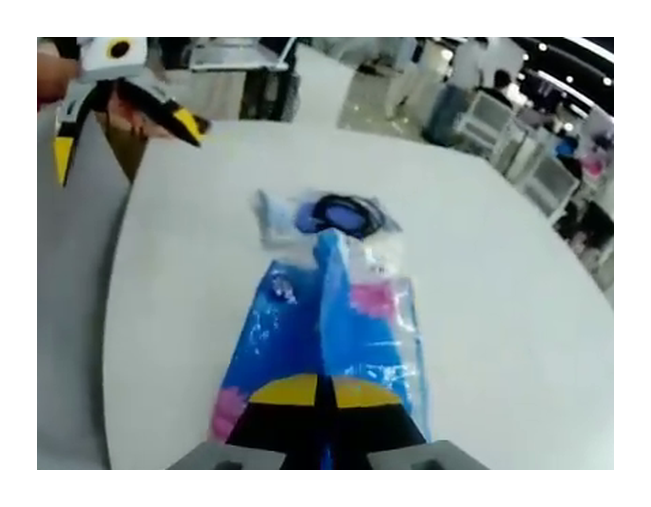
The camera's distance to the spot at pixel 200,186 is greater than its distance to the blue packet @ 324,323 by 313 millimetres.
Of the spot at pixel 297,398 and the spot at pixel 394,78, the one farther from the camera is the spot at pixel 394,78.
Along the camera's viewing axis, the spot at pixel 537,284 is 508 millimetres out.
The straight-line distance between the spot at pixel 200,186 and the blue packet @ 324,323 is 401 millimetres.
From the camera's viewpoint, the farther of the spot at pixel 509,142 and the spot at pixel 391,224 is the spot at pixel 509,142.
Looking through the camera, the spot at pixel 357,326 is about 131 millimetres away.
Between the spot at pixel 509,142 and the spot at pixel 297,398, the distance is 3974 millimetres.
